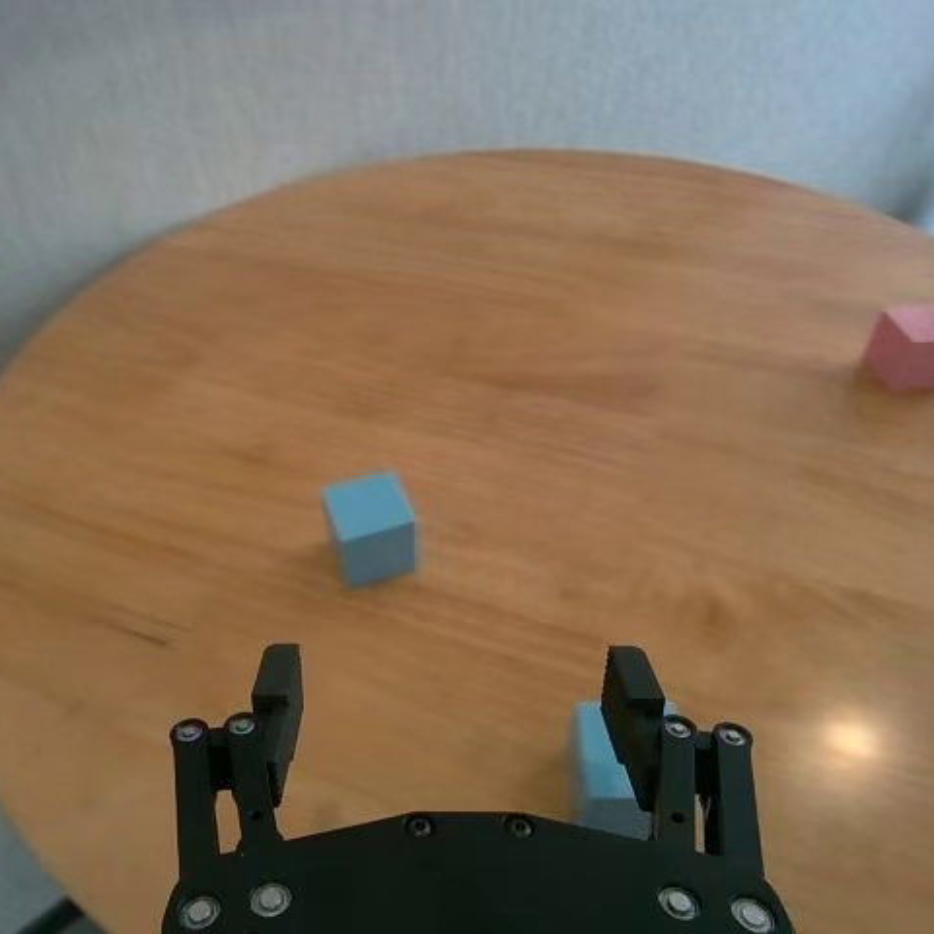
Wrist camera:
Of the two, the small matte pink cube and the block at (368, 510), which one is farther back? Answer in a sentence.
The small matte pink cube is deeper.

The block at (368, 510) less wide than 1.6 cm?
no

